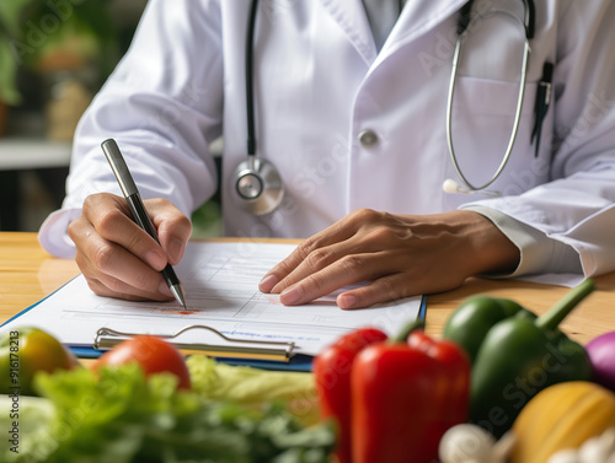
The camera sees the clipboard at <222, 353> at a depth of 77 centimetres.
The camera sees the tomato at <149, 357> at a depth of 64 centimetres.
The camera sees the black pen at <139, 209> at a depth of 93 centimetres.
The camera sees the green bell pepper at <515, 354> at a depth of 62 centimetres.
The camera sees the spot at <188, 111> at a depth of 124 centimetres.
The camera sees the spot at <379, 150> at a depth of 117 centimetres.
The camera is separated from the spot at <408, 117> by 117 centimetres.
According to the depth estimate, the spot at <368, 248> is 95 centimetres from the camera.
